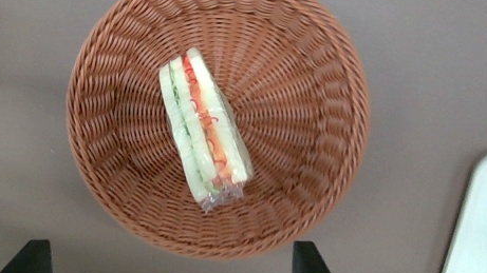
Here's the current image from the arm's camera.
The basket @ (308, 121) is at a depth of 43.7 cm.
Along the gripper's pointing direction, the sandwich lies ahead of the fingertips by 19.5 cm.
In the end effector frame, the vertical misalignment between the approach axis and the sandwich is 0.7 cm up.
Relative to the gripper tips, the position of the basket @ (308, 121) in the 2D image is higher.
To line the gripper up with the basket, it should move 12.4 cm to the right and 0.1 cm up.
